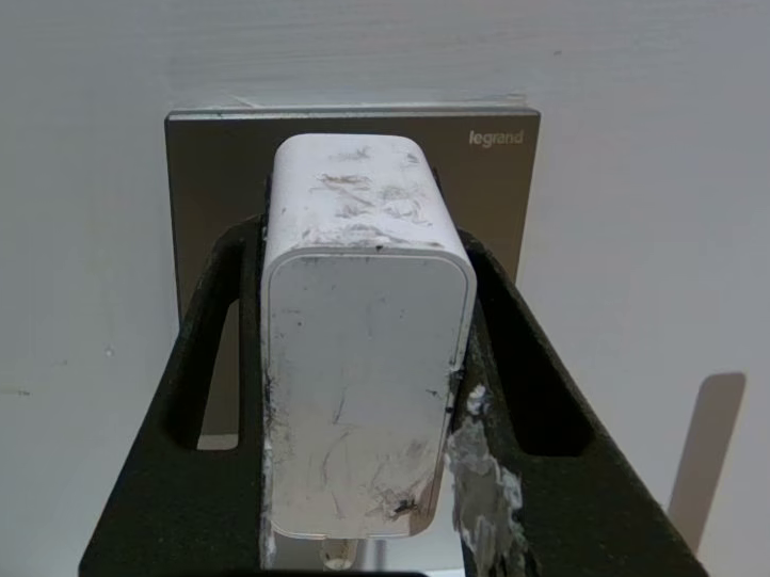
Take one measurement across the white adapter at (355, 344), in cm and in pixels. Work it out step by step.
True size ≈ 3.0 cm
Endpoints: (262, 342), (466, 347)
Apparent size = sqrt((466 - 262)^2 + (347 - 342)^2) = 204 px
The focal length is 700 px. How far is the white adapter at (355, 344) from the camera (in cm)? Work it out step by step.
Depth = focal length * true size / apparent size = 700 * 3.0 / 204 = 10.3 cm
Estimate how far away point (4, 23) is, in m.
0.163
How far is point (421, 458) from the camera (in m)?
0.111
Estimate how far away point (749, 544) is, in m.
0.235
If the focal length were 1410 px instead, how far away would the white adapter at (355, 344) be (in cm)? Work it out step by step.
Depth = focal length * true size / apparent size = 1410 * 3.0 / 204 = 20.7 cm
